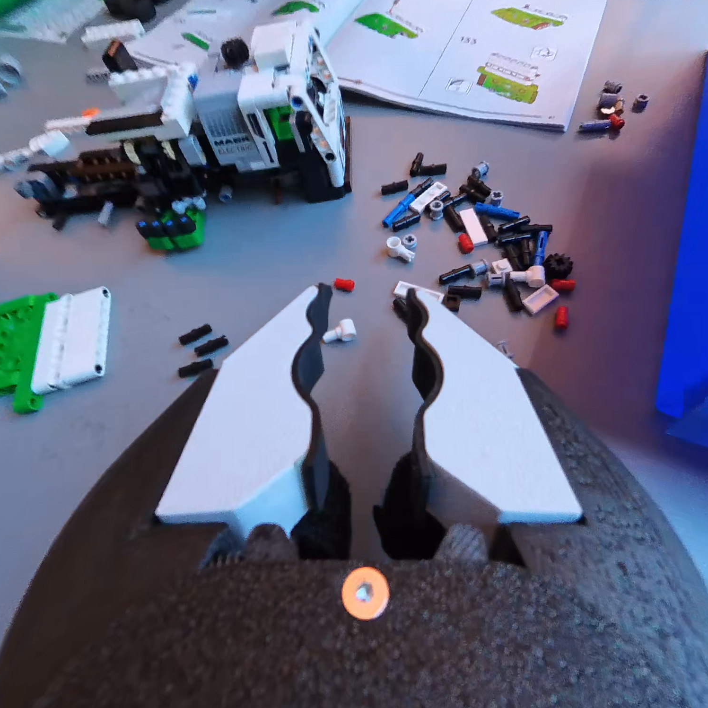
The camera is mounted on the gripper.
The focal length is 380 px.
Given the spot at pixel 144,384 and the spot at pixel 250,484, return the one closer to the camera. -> the spot at pixel 250,484
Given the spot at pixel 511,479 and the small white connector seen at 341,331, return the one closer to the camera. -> the spot at pixel 511,479
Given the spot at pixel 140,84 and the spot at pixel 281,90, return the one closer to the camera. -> the spot at pixel 281,90
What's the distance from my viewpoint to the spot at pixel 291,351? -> roughly 10.1 cm
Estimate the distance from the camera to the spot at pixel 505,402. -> roughly 8.3 cm
